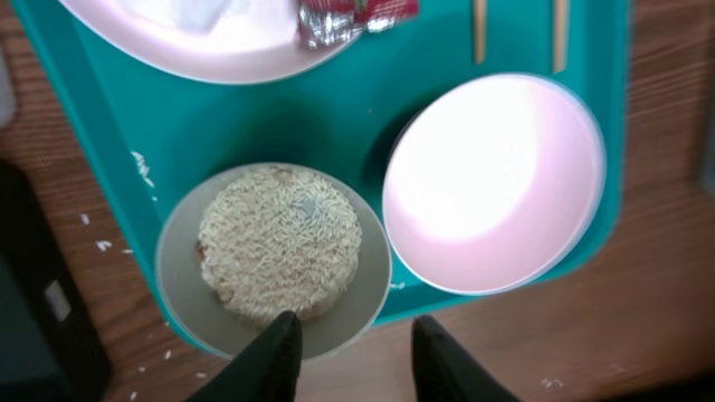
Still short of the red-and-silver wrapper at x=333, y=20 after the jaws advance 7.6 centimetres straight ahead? yep
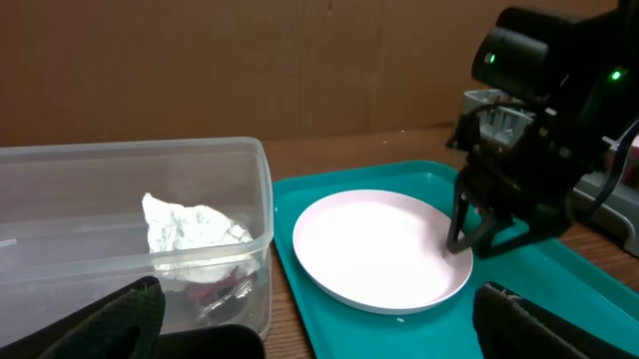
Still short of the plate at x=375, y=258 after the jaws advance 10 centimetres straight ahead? yep
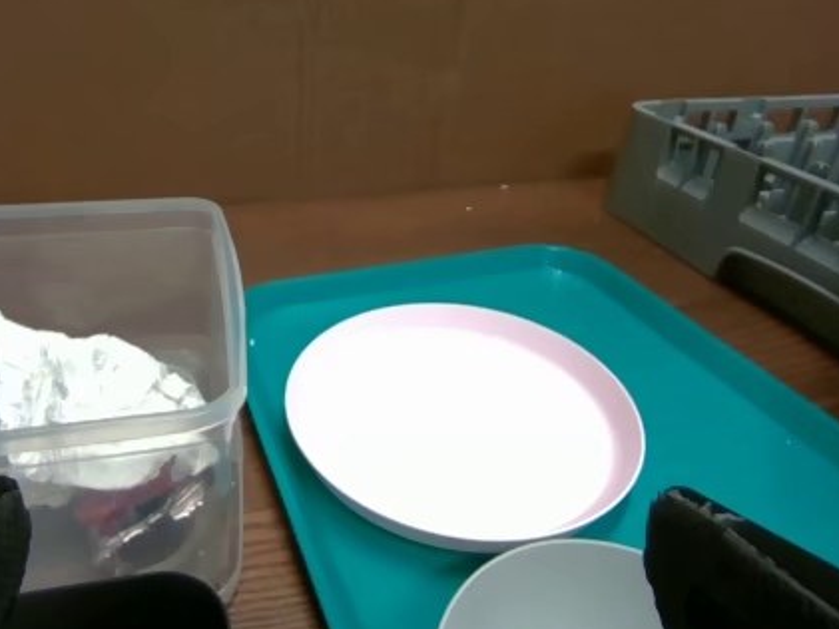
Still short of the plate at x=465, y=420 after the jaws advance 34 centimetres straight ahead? nope
